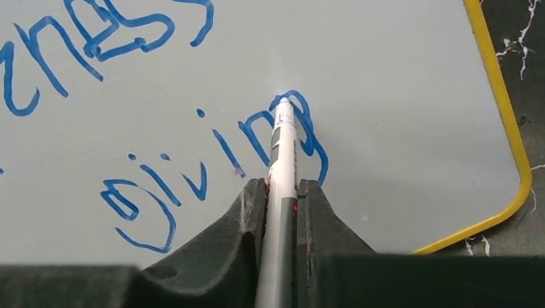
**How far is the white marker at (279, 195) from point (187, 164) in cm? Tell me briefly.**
approx 9.7cm

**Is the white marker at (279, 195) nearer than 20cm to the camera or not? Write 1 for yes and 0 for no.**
1

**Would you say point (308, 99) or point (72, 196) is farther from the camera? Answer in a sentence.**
Point (72, 196) is the farther one.

